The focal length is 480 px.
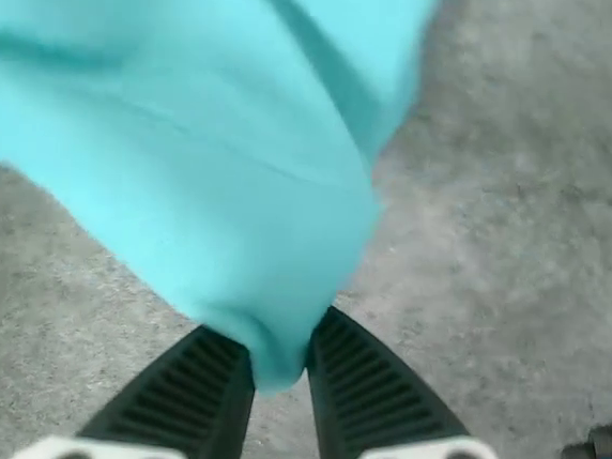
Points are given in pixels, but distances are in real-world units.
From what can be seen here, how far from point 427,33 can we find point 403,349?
15.2cm

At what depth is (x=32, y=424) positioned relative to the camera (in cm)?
26.6

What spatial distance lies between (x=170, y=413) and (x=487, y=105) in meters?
0.18

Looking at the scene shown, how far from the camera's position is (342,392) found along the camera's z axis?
0.10m

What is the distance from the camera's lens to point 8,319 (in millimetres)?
245

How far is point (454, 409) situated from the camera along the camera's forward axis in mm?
263

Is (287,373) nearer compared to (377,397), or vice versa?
(377,397)

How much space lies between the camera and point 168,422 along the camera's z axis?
0.281 ft

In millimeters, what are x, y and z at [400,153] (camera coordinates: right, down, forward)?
(42, -34, 215)

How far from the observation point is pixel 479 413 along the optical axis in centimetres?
26.3

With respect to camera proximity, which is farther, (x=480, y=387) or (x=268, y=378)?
(x=480, y=387)

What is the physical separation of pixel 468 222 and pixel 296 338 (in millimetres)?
132

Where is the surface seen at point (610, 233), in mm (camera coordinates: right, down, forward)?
(145, 2, 227)

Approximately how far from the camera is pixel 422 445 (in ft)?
0.25

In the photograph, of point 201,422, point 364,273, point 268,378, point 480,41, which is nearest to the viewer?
point 201,422

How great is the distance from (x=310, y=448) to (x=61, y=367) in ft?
0.46

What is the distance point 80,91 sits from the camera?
0.416 ft

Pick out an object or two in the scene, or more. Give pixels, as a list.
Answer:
- teal shirt (214, 167)
